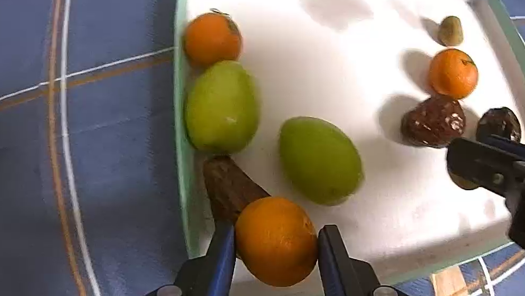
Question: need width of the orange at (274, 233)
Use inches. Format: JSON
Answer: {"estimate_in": 1.1}

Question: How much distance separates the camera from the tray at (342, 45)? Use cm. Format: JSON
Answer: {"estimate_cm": 21.7}

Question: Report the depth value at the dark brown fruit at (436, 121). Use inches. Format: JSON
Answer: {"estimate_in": 7.1}

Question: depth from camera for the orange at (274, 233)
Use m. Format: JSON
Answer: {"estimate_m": 0.107}

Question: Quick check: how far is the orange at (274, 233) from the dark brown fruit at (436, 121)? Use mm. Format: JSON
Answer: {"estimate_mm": 130}

